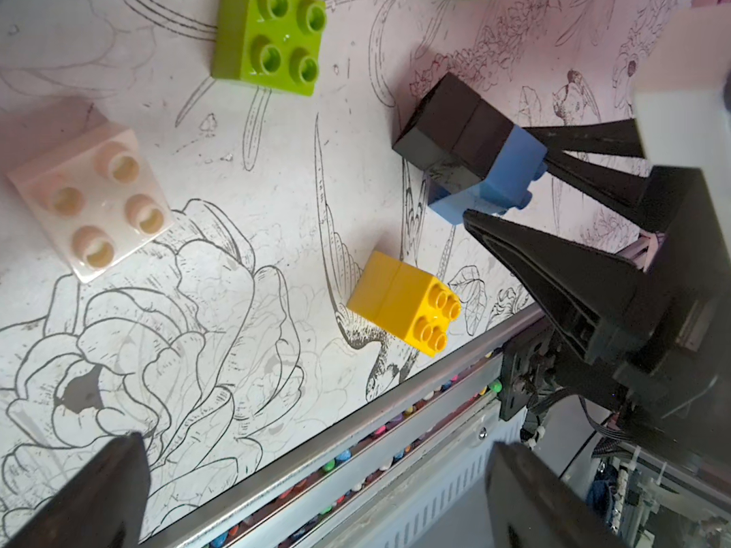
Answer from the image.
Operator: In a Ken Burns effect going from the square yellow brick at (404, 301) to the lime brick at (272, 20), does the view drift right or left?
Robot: left
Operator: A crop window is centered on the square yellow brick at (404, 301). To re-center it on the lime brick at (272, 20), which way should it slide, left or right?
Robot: left
